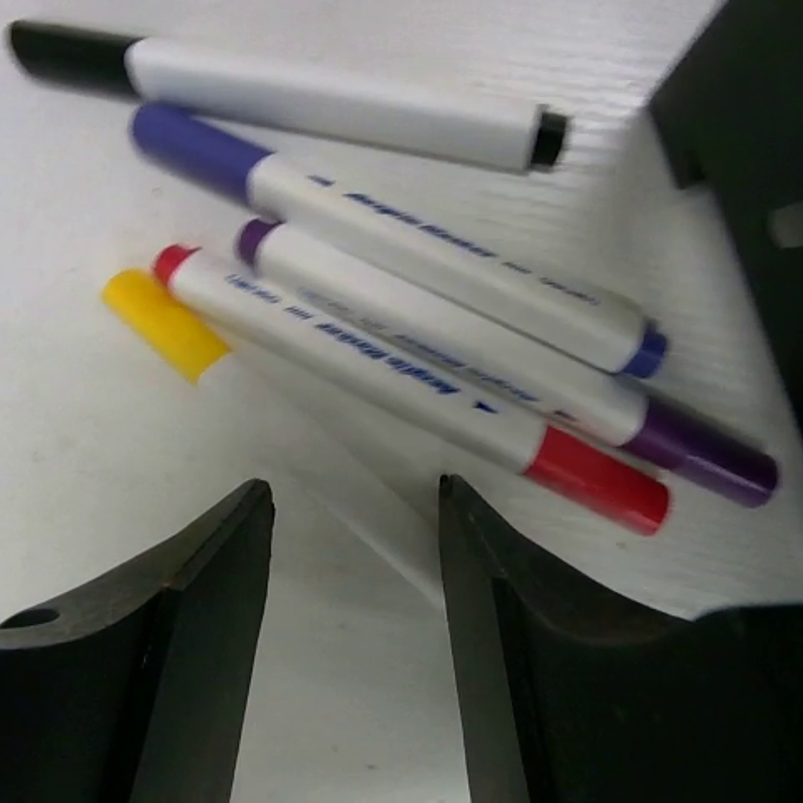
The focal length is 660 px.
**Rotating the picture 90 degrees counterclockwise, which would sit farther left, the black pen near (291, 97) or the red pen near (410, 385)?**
the black pen

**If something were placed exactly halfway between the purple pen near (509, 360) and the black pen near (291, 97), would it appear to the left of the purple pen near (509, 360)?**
yes

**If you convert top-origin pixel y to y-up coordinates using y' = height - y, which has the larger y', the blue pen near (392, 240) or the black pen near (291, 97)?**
the black pen

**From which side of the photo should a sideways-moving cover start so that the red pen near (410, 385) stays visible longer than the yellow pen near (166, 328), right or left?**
left

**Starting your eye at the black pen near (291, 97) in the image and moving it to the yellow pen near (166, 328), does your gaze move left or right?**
left

